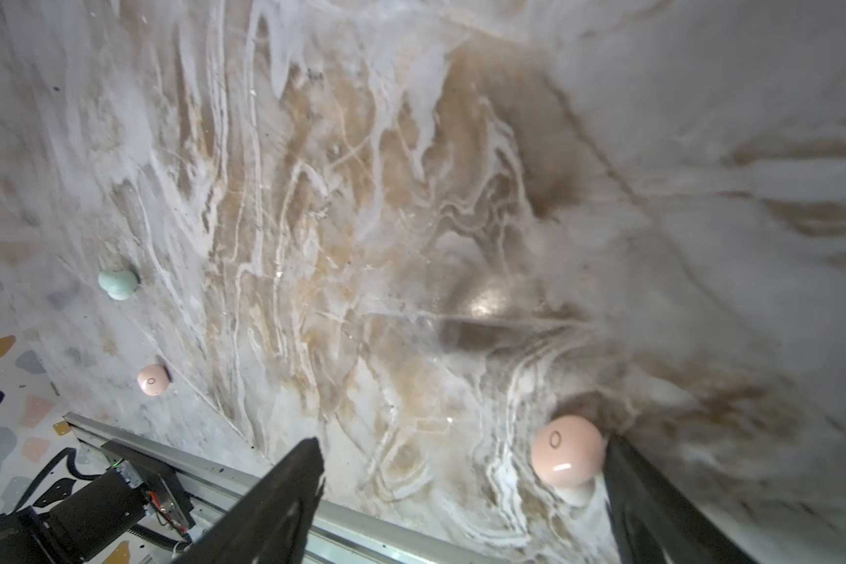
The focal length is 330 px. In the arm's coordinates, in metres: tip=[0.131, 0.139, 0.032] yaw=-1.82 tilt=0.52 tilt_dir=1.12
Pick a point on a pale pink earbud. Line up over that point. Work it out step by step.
Pale pink earbud: at (569, 452)
Spot straight below the gripper: (488, 406)
Gap right in the image ~ 0.027 m
Gap up in the image ~ 0.006 m (measured in the arm's xy plane; from this camera angle, the point appears below the landing spot)
Image right, in the arm's axes = (cos(yaw), sin(yaw)) = (cos(-1.82), sin(-1.82)) = (-0.247, -0.969)
Image up, in the arm's axes = (-sin(yaw), cos(yaw)) = (0.969, -0.247)
Move = gap right * image right + gap up * image up = 0.027 * (-0.247, -0.969) + 0.006 * (0.969, -0.247) = (-0.001, -0.028) m
Target = tip + move = (0.131, 0.139) + (-0.001, -0.028) = (0.130, 0.111) m
Length of the move = sqrt((-0.001)**2 + (-0.028)**2) = 0.028 m
Lined up already (within 0.02 m)? 0.028 >= 0.02, so no
